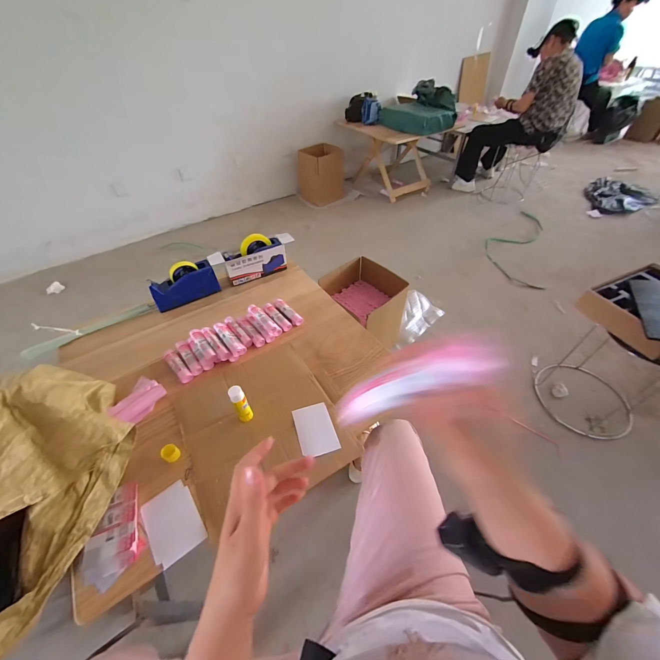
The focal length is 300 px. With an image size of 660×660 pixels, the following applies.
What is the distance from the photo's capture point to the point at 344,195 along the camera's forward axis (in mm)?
2640

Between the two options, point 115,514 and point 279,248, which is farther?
point 279,248

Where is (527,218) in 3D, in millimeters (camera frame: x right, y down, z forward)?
(1583, -897, 2378)

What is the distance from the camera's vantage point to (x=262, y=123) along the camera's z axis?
2.24 meters

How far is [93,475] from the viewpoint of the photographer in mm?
577

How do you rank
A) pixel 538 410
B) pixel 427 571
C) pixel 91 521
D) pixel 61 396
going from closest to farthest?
pixel 427 571
pixel 91 521
pixel 61 396
pixel 538 410

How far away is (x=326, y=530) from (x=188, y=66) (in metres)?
2.71

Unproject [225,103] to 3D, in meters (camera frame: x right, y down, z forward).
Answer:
(-0.731, -1.587, 2.079)

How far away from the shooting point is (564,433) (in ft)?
3.86

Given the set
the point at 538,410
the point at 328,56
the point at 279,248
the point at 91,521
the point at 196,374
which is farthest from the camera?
the point at 328,56

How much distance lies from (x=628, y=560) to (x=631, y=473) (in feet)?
0.94

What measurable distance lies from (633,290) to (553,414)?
0.54 m

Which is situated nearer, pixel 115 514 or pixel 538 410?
pixel 115 514

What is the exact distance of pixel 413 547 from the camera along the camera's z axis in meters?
0.49

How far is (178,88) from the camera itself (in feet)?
6.45

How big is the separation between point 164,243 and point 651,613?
106.85 inches

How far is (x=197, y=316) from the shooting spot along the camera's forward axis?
1003 mm

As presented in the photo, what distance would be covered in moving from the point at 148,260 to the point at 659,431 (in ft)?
9.74

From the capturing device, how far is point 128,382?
2.599ft

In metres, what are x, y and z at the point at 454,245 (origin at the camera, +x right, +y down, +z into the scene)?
(0.901, -0.611, 2.149)

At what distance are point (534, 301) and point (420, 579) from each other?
168.7cm

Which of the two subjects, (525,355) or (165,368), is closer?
(165,368)

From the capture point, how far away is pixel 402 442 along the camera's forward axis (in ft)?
1.98
